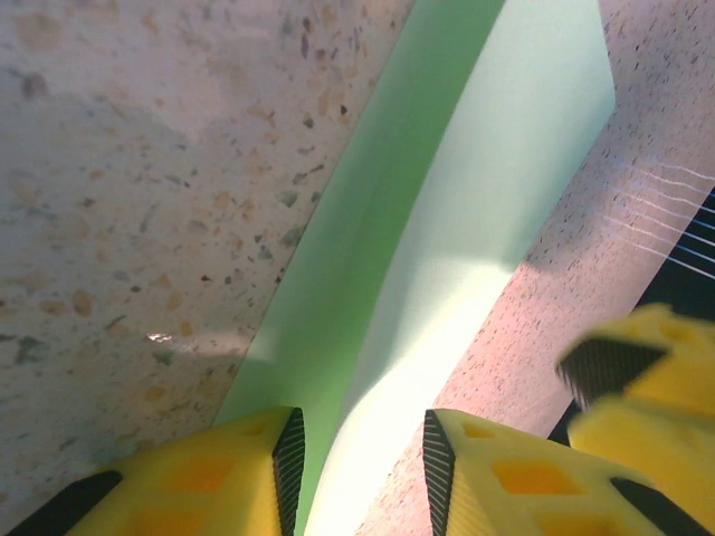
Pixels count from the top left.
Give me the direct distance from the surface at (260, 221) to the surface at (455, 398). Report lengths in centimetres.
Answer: 13.9
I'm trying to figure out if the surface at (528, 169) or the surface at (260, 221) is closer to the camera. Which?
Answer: surface at (260, 221)
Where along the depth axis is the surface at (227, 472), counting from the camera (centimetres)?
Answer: 6.4
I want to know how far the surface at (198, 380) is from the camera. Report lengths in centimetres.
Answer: 7.0
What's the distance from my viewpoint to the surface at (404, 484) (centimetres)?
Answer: 19.0
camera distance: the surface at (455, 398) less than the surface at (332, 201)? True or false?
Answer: False.
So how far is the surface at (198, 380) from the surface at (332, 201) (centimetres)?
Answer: 3.6
